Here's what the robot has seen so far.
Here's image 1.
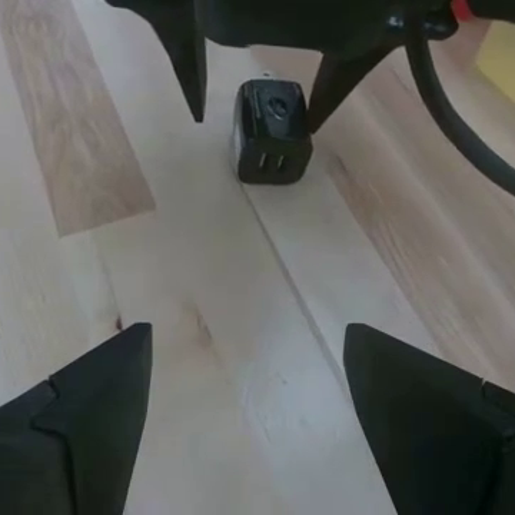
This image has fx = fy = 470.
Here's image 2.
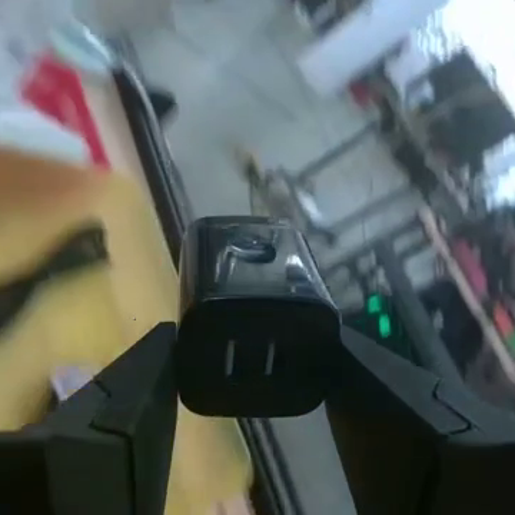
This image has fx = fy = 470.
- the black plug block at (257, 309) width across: 1.2 in.
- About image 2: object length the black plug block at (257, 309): 1.9 in.
